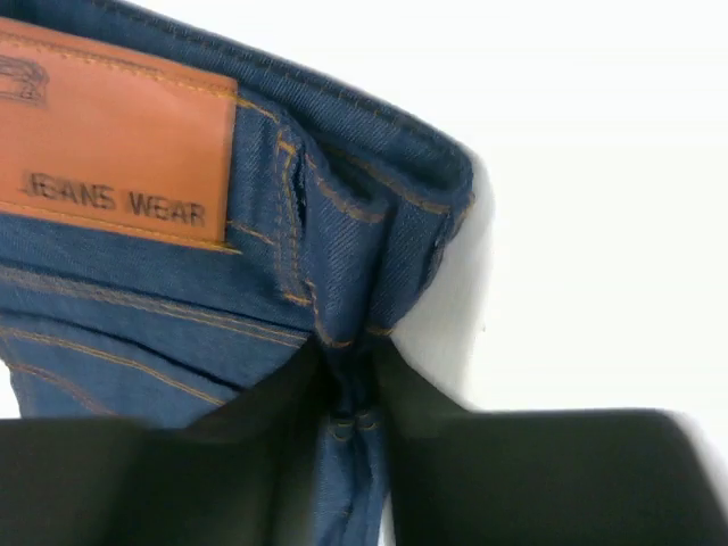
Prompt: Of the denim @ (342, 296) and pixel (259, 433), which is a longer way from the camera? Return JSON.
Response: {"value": "denim @ (342, 296)"}

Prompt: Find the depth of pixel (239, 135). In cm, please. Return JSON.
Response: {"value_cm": 12.1}

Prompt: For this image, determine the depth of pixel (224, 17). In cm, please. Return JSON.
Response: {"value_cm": 11.7}

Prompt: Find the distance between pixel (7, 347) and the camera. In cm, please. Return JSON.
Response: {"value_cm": 17.4}

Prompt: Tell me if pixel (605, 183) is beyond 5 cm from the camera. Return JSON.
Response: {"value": true}

